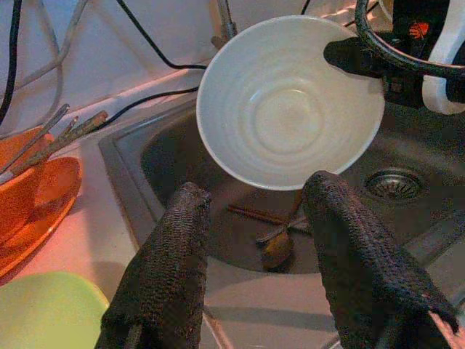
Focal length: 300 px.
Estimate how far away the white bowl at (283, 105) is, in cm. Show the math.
Physical size ≈ 14.1 cm
Opposite edges: (207, 149), (344, 72)
Size in pixels = √((344 − 207)² + (149 − 72)²) = 157 px
Distance from the camera = focal length × physical size / size in pixels = 300 × 14.1 / 157 = 26.9 cm
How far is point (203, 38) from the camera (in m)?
0.52
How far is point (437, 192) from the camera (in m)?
0.48
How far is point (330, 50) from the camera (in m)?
0.26
